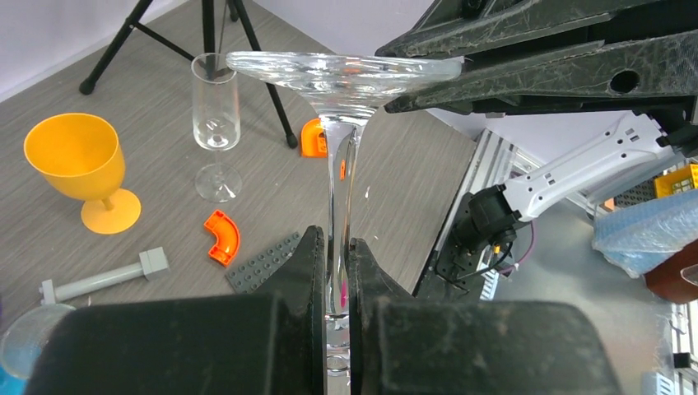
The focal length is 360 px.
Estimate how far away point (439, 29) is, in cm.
12.0
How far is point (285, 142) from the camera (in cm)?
66.2
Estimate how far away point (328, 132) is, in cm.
10.8
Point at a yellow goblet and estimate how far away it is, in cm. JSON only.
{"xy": [73, 152], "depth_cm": 42.4}
